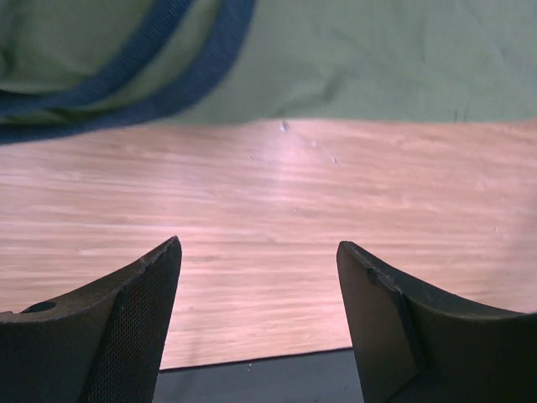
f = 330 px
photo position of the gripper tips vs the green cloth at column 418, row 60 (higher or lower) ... lower
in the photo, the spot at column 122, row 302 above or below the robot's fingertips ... below
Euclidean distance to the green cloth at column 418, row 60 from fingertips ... 0.157m
